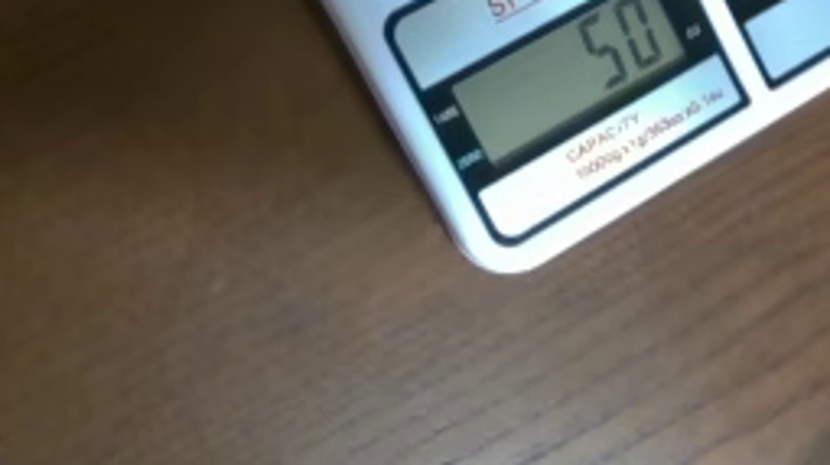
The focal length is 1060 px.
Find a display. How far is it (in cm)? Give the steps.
Position in the image: (607, 53)
Edges: (469, 125), (667, 20)
Span in the image = √((667 - 469)² + (125 - 20)²) = 224 px
Physical span ≈ 5.1 cm
Distance = focal length · physical span / span in the image = 1060 · 5.1 / 224 = 24.1 cm
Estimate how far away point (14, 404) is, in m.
0.210
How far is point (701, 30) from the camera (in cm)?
23.8
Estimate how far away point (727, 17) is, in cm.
24.0
